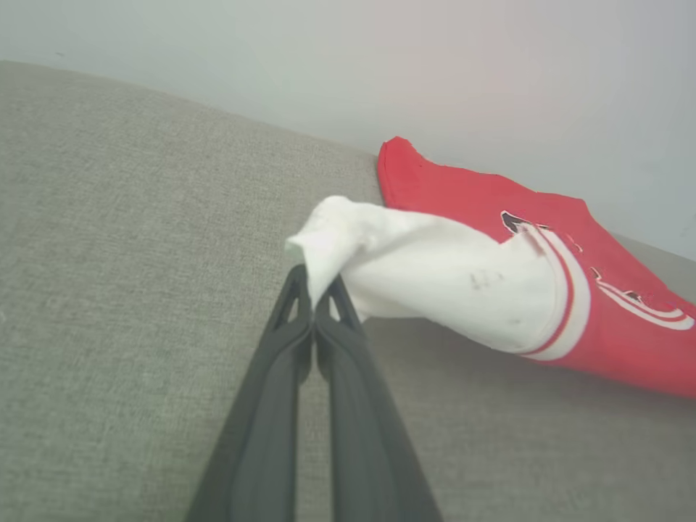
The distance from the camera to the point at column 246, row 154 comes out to 0.287 m.
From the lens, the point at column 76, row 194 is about 0.199 m away.
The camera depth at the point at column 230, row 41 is 0.434 m.
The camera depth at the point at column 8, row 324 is 0.142 m.
